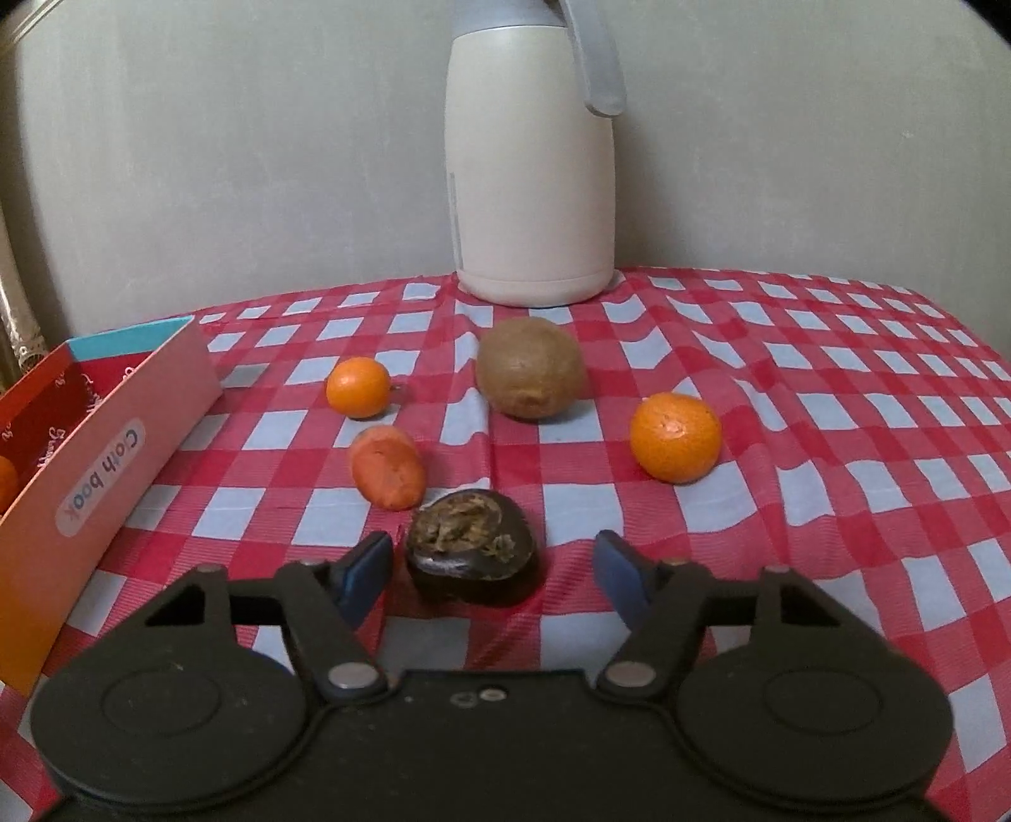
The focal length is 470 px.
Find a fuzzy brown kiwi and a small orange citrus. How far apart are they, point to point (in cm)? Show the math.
Fuzzy brown kiwi: pixel (531, 368), depth ≈ 20.4 cm
Small orange citrus: pixel (359, 387), depth ≈ 22.2 cm
Offset in the image plane ≈ 8.2 cm
Depth offset = 22.2 − 20.4 = 1.8 cm
Distance = √(offset in the image plane² + depth offset²) = √(8.2² + 1.8²) = 8.4 cm
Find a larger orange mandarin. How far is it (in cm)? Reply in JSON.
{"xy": [677, 437], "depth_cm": 16.7}
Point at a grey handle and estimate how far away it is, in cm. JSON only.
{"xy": [596, 66], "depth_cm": 19.8}
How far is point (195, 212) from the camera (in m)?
0.40
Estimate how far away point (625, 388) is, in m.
0.24
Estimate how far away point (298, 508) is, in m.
0.19
